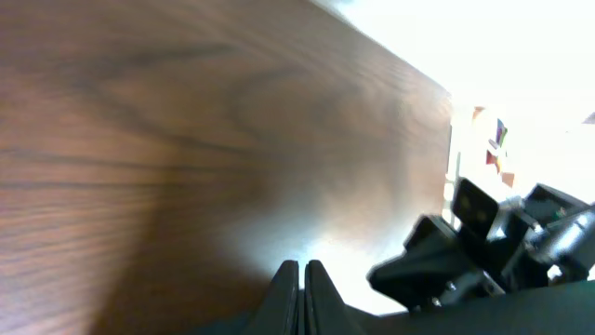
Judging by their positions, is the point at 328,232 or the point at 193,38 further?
the point at 328,232

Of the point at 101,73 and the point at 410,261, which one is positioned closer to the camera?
the point at 101,73

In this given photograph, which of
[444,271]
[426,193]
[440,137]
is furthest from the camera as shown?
[440,137]

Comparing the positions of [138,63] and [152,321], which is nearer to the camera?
[138,63]

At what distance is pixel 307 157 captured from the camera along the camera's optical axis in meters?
0.310

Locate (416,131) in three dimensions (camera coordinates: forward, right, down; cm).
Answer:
(60.0, 23.2, -7.3)

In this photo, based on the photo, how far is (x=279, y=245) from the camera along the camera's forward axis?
287mm

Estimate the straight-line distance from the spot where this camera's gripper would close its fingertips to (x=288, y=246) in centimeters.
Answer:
20.8

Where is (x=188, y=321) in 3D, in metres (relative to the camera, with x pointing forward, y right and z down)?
(0.212, -0.079, 0.108)

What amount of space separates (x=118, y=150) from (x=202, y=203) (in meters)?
0.066

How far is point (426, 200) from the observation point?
0.714m

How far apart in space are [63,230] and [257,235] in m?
0.141

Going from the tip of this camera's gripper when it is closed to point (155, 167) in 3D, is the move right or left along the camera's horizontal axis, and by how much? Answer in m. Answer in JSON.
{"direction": "left", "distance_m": 0.087}

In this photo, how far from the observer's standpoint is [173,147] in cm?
19.1

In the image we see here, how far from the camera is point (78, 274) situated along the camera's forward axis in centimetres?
15.6

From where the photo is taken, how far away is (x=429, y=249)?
25.1 cm

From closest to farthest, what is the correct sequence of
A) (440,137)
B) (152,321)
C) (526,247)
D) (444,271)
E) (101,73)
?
(101,73), (152,321), (444,271), (526,247), (440,137)

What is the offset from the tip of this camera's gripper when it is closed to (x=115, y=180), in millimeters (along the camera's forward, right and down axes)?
(71, -101, -27)

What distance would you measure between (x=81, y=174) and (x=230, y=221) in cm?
10.7

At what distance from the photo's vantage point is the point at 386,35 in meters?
0.429

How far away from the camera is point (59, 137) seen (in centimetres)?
14.4

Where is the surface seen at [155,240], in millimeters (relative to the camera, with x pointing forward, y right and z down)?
(187, -90, 45)

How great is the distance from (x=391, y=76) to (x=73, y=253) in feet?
1.478

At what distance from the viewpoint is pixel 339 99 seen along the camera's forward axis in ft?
1.152

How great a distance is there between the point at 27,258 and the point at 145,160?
0.230ft

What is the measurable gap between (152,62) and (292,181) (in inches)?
6.34

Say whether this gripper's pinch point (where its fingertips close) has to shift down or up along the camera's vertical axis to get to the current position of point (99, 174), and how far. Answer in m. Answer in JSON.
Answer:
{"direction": "up", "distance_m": 0.030}
